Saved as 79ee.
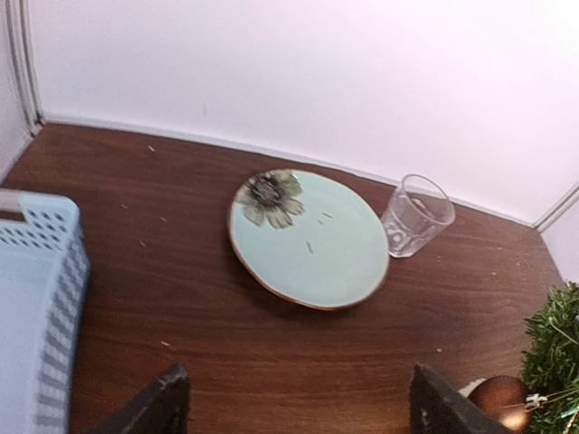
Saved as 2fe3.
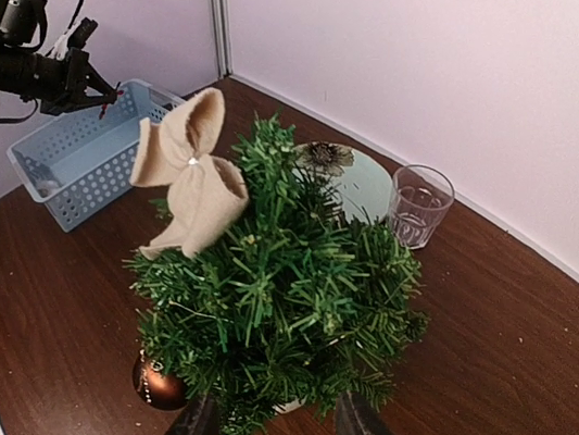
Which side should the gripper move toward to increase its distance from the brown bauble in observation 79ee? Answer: Left
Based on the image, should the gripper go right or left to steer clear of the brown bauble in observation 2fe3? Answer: Right
